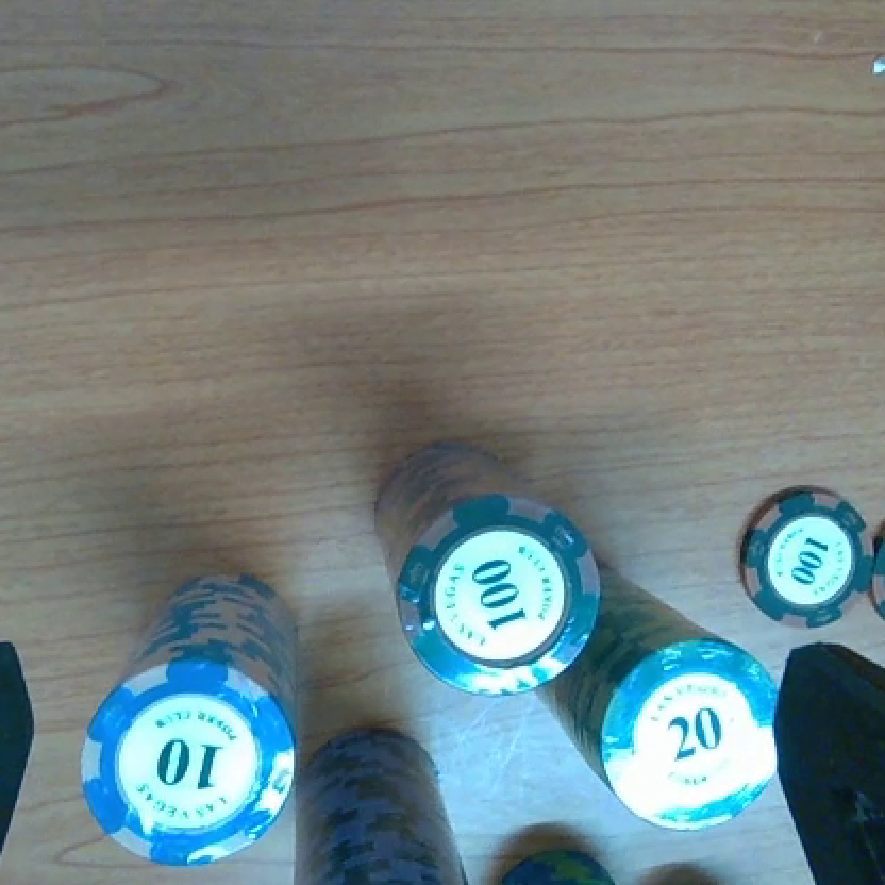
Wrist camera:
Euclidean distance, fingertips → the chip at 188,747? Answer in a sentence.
Measured from the fingertips, the chip at 188,747 is 7.9 centimeters away.
